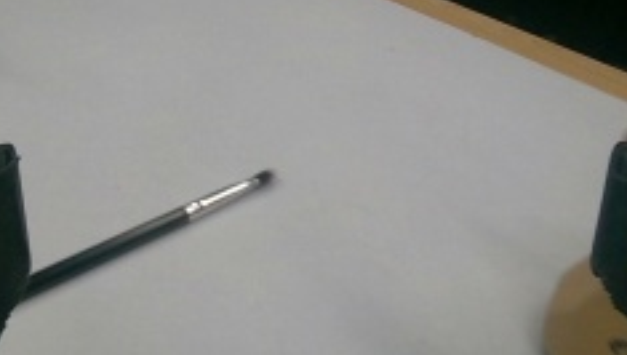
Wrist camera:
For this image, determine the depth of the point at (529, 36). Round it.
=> Approximately 53 cm.
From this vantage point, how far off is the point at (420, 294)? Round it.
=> 25 cm.
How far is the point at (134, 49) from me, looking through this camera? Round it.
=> The depth is 37 cm.
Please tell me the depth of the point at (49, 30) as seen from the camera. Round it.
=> Looks like 37 cm.
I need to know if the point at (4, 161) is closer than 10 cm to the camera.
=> Yes
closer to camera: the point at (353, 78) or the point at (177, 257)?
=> The nearer one is the point at (177, 257).
